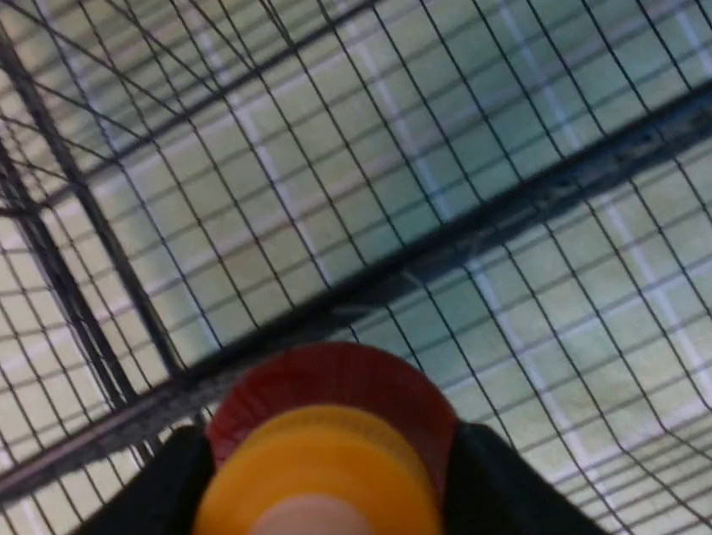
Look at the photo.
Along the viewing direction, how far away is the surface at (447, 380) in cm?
26.0 cm
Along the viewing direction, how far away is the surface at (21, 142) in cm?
27.9 cm
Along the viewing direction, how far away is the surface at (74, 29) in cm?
27.7 cm
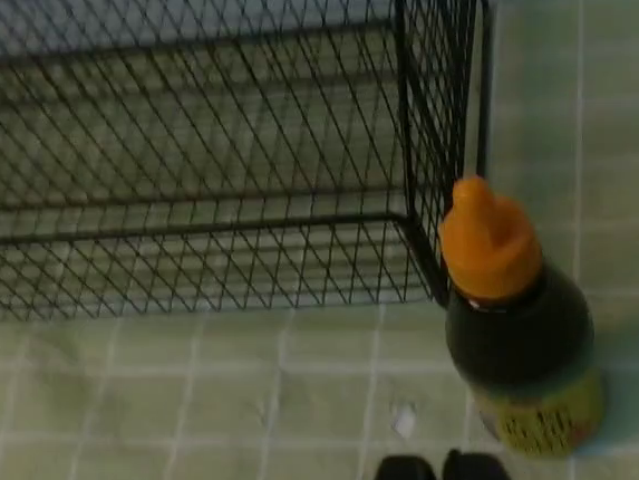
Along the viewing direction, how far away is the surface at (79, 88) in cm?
65.5 cm
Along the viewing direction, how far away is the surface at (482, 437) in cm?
45.7 cm
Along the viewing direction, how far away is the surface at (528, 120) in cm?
54.6 cm
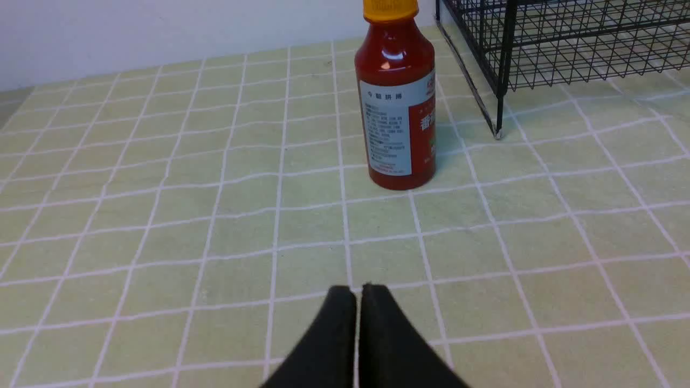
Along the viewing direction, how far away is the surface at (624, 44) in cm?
47.3 cm
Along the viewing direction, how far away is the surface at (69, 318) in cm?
30.3 cm
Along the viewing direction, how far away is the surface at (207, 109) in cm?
47.3 cm
